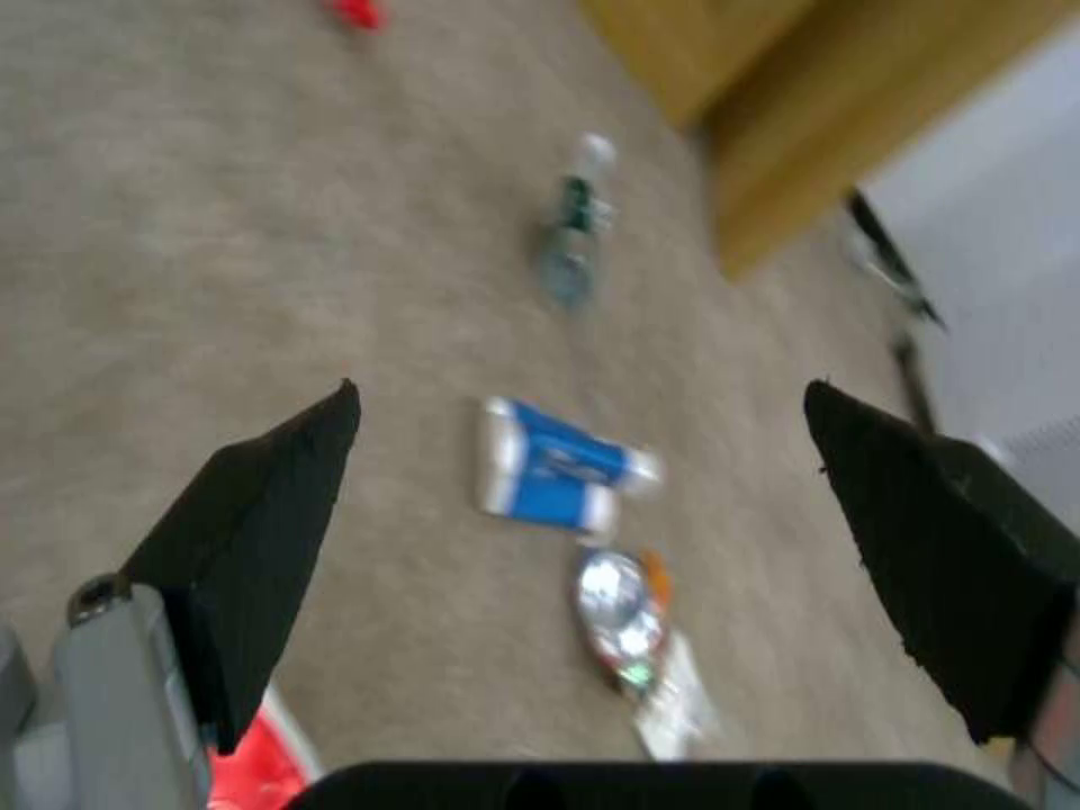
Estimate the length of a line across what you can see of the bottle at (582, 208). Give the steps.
Real span ≈ 16.6 cm
Edges: (561, 302), (600, 136)
Span in the image = sqrt((600 - 561)^2 + (302 - 136)^2) = 171 px
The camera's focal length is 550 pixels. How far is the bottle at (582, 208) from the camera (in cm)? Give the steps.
Distance = focal length * real span / span in the image = 550 * 16.6 / 171 = 53.4 cm
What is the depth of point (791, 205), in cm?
71.1
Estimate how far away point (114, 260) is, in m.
0.28
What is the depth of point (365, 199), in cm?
39.5
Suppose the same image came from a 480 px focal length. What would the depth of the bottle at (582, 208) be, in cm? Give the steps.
Distance = focal length * real span / span in the image = 480 * 16.6 / 171 = 46.6 cm
